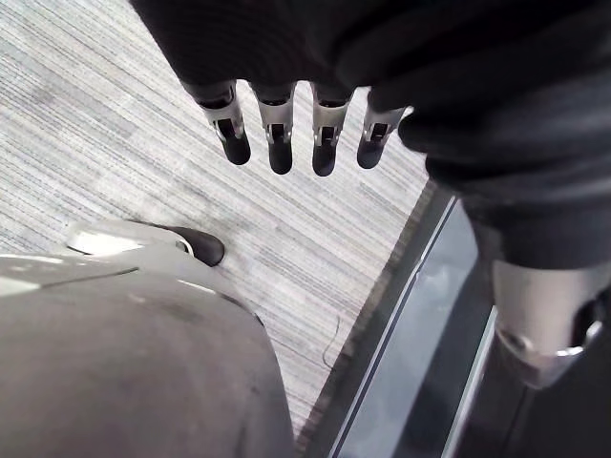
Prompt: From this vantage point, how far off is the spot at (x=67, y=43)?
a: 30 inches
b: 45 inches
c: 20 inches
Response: c: 20 inches

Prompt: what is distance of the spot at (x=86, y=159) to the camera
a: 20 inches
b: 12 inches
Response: a: 20 inches

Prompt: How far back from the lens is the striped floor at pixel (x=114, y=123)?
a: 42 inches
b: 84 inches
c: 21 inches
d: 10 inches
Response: c: 21 inches

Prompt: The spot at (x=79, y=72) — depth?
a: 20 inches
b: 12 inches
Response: a: 20 inches

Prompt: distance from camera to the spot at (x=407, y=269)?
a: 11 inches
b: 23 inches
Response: b: 23 inches

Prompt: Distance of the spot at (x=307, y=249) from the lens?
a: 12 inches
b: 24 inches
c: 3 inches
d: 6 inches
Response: b: 24 inches

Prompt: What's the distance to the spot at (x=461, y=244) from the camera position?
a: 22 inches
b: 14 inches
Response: a: 22 inches

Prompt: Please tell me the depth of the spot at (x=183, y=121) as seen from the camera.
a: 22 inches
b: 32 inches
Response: a: 22 inches

